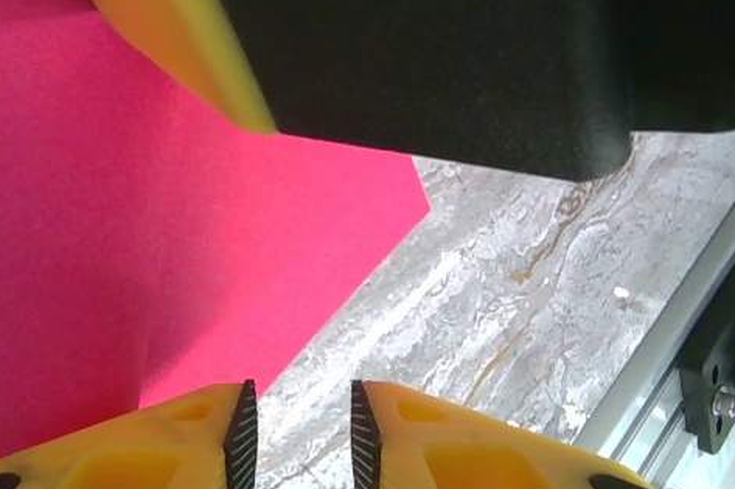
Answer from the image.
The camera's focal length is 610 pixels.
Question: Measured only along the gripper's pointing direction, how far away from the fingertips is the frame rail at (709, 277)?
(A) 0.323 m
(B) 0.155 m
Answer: B

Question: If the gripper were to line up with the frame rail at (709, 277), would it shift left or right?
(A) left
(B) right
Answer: B

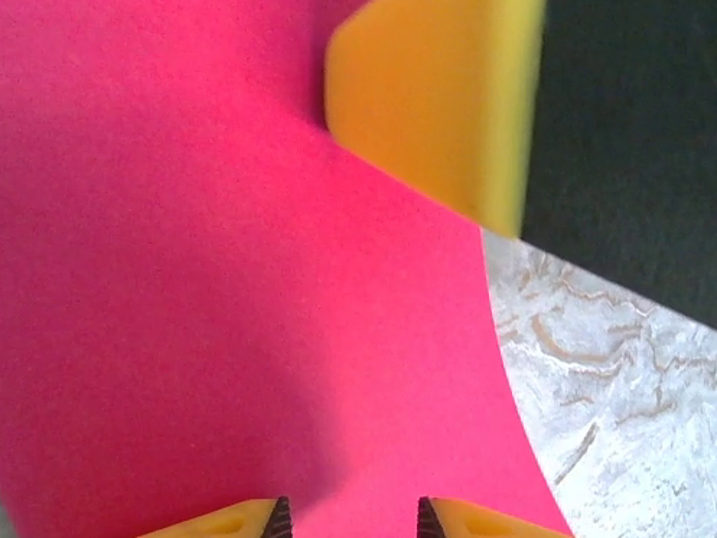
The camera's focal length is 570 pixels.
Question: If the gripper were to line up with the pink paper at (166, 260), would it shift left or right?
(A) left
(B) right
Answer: A

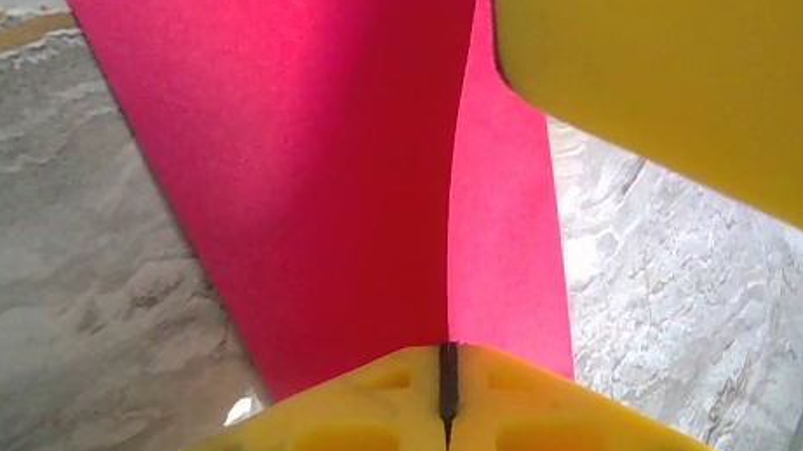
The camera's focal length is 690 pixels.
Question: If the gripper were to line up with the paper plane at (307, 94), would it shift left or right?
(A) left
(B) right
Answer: A

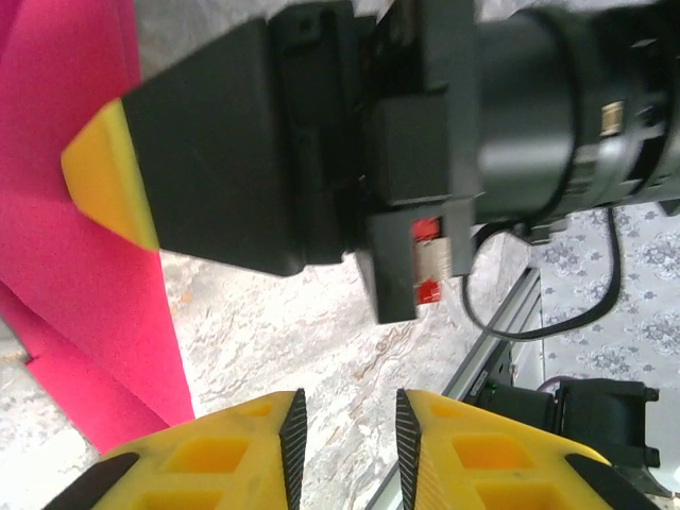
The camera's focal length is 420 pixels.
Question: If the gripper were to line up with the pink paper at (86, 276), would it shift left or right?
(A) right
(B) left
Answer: B

